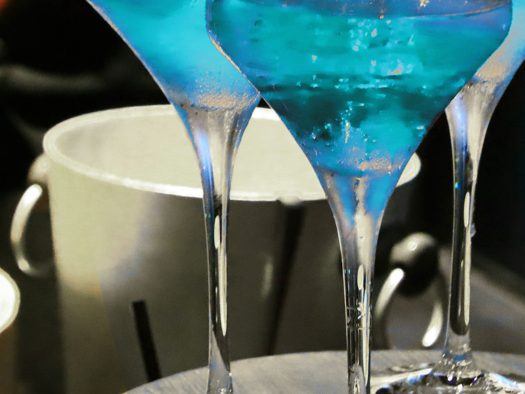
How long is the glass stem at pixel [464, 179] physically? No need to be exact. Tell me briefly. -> It comes to about 12 cm.
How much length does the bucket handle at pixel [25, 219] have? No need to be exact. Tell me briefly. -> 6 cm, roughly.
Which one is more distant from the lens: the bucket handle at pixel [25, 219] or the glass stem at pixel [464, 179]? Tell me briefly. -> That's the bucket handle.
